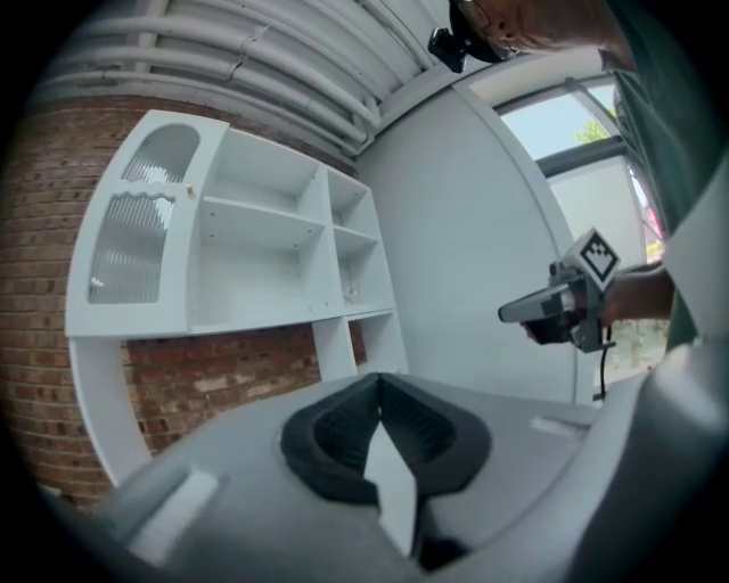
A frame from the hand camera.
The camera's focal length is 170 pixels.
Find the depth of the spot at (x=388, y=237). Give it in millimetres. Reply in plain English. The spot at (x=388, y=237) is at a depth of 1133mm.
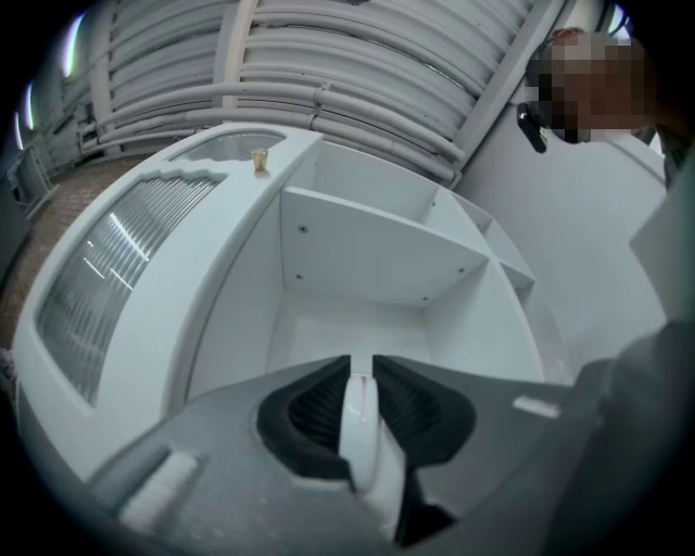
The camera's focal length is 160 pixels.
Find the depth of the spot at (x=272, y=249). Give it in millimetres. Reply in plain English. The spot at (x=272, y=249) is at a depth of 214mm.
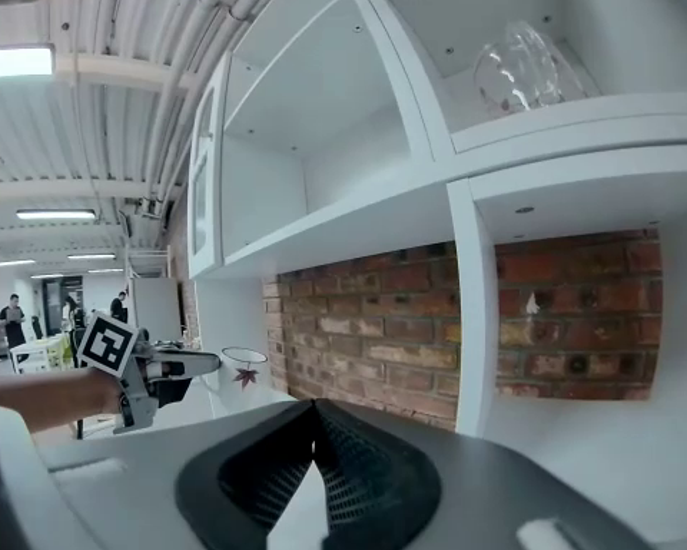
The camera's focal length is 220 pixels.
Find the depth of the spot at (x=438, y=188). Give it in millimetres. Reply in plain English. The spot at (x=438, y=188) is at a depth of 151mm.
